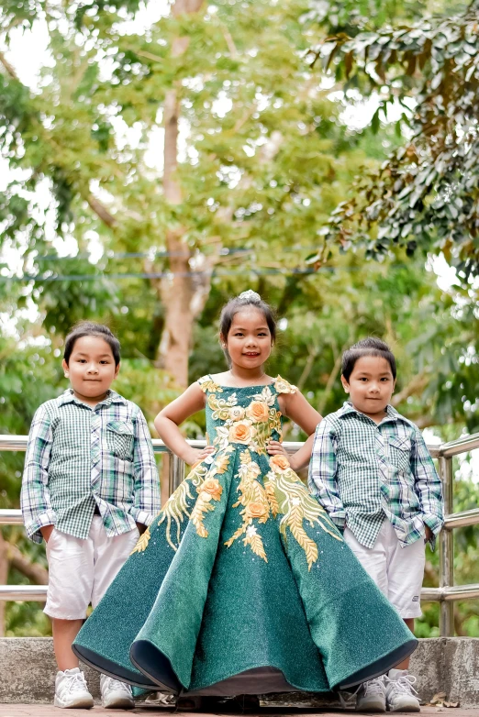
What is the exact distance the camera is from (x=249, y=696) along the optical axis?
4.30 metres

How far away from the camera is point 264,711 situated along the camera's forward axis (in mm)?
4250

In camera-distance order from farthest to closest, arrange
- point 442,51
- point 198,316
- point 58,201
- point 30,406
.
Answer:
point 198,316, point 58,201, point 30,406, point 442,51

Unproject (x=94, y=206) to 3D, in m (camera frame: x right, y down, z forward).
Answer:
(-1.87, -1.97, 14.08)

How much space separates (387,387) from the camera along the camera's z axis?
4820 mm

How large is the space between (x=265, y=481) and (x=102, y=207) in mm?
10137

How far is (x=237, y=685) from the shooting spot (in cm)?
404

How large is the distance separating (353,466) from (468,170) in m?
1.97

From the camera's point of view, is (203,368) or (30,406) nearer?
(30,406)

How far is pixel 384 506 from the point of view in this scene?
4.58m

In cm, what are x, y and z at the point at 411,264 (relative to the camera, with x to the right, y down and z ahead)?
(228, -124, 1437)

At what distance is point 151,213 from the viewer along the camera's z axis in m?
13.2

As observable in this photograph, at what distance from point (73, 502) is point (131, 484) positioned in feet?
1.00

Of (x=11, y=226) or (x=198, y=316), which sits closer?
(x=11, y=226)

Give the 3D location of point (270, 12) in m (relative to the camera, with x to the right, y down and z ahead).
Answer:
(0.41, -4.63, 14.52)

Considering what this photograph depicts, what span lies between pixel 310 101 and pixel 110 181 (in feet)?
9.07

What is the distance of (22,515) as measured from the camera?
4688mm

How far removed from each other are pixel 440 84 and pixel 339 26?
2947mm

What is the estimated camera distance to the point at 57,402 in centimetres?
481

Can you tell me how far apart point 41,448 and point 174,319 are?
32.9 ft

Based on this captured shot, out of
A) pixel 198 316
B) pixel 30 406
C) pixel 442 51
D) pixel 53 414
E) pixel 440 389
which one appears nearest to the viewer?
pixel 53 414

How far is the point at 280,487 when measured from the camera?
449 centimetres

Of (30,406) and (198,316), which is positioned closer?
(30,406)
